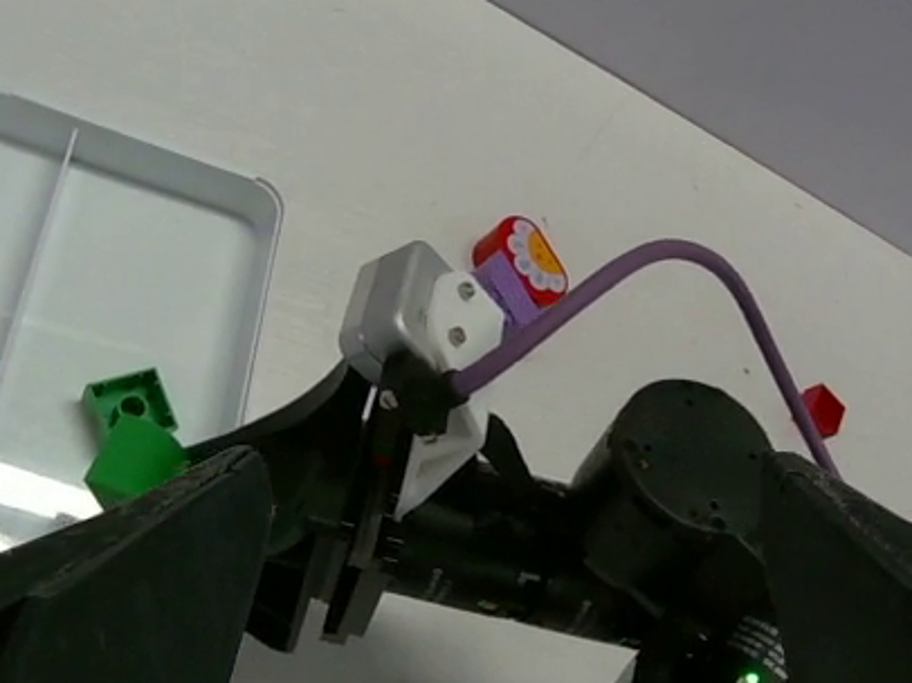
<question>If detections are sorted by top-left-origin y in ascending order, which comes first, the rounded red-and-purple lego located at (522, 263) or the green lego located at (124, 434)?</question>
<answer>the rounded red-and-purple lego</answer>
<question>If I'm looking into the lens and want the rounded red-and-purple lego located at (522, 263) moved next to the green lego located at (124, 434), do I move it to my left or right?</question>
<answer>right</answer>
<question>If the green lego located at (124, 434) is to end up where the rounded red-and-purple lego located at (522, 263) is now, must it go left or right in the camera view?</question>
<answer>right</answer>
<question>If the rounded red-and-purple lego located at (522, 263) and the green lego located at (124, 434) were lined up directly in front of the lens without changing how far each is from it, which would stay fully visible, the green lego located at (124, 434) or the rounded red-and-purple lego located at (522, 263)?</question>
<answer>the green lego</answer>
<question>Judging sizes from this photo as if everything were the same distance away, would you underestimate or overestimate the size of the green lego located at (124, 434) relative to the rounded red-and-purple lego located at (522, 263)?</question>
<answer>overestimate</answer>
<question>If the items were numbered upward starting from the bottom of the picture, which of the green lego located at (124, 434) or the rounded red-and-purple lego located at (522, 263) gets the larger number?</question>
<answer>the rounded red-and-purple lego</answer>
